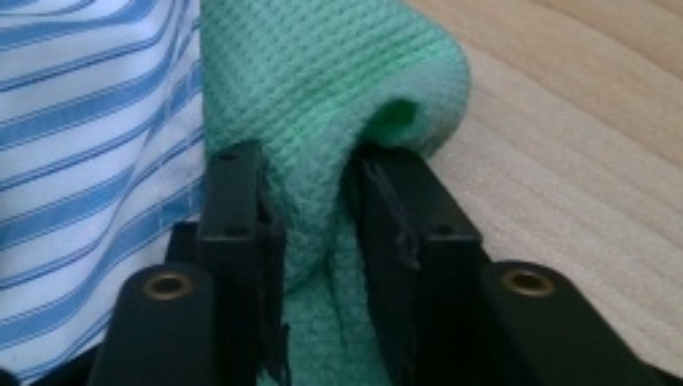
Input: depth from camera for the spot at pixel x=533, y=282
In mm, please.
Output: 73
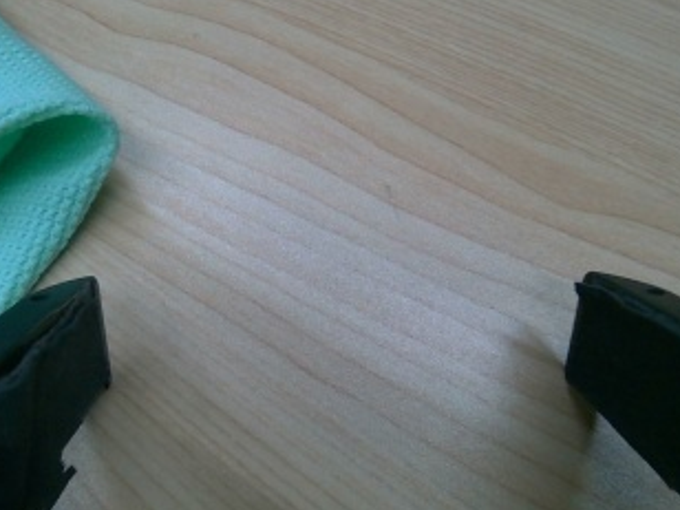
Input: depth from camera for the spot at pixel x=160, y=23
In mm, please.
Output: 141
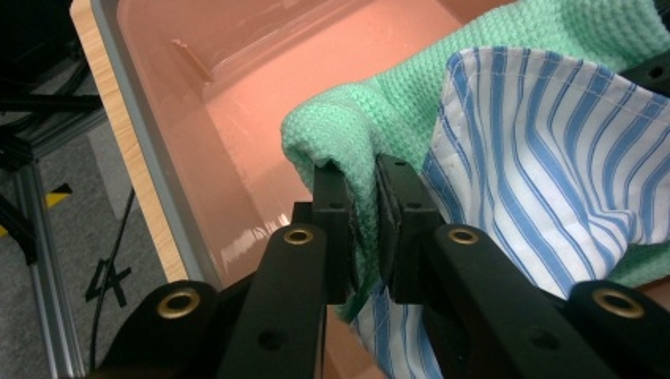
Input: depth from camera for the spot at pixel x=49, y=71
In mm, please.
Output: 1205
